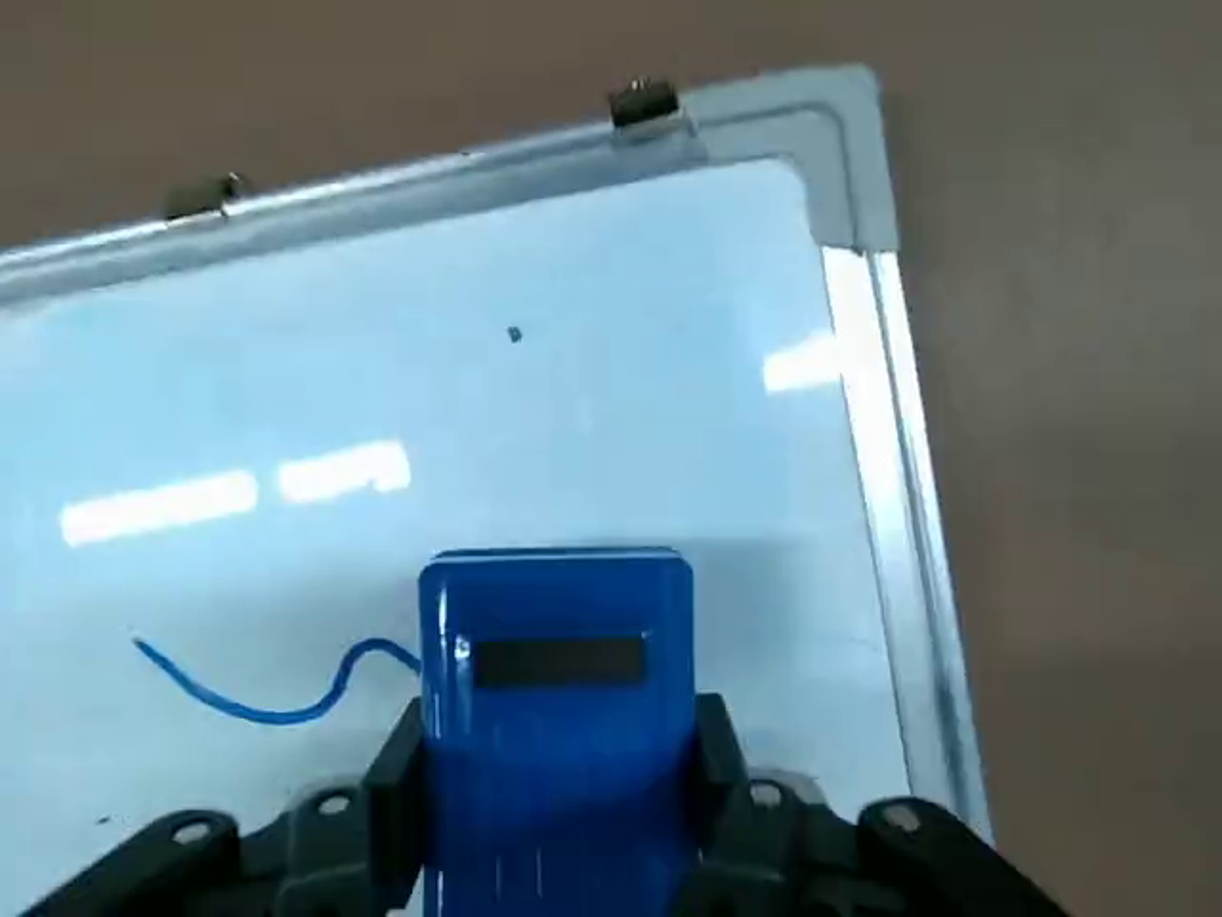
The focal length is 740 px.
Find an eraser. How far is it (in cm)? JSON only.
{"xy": [554, 667], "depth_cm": 13.1}
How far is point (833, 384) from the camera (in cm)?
17.7
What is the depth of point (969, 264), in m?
0.18
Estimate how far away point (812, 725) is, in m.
0.18
